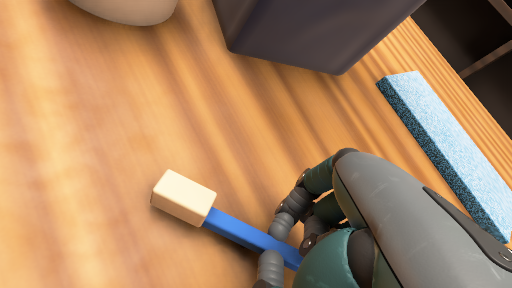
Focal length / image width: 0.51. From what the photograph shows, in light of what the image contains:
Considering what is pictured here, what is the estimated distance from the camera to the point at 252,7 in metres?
0.235

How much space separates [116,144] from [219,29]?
17.5 centimetres

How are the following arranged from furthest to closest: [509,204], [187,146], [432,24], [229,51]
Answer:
[432,24]
[509,204]
[229,51]
[187,146]

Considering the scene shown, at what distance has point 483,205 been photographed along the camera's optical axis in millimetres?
369

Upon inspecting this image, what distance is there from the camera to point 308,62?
32.5 centimetres

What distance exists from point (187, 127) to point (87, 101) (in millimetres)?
66

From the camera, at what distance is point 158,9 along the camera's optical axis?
22.3 cm

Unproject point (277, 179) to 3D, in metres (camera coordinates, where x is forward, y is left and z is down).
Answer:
(0.225, -0.018, 0.030)

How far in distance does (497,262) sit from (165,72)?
22.0 centimetres

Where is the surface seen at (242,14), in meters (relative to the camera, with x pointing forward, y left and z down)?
(0.247, 0.012, -0.120)

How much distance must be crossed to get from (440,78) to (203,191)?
2.360ft

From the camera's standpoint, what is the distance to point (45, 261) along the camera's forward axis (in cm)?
12.6

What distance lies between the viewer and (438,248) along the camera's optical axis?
0.071 meters

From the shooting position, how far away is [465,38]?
4.009 feet

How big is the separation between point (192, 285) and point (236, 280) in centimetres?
2.8

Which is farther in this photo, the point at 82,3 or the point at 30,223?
the point at 82,3

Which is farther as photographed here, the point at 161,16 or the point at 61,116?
the point at 161,16

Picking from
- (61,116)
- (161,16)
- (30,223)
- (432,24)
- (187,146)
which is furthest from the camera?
(432,24)

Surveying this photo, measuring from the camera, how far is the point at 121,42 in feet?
0.689

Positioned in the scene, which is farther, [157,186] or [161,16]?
[161,16]

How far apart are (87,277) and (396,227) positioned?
14.0 cm

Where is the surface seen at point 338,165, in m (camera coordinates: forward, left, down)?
(0.128, -0.039, 0.010)

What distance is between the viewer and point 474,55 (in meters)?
1.214
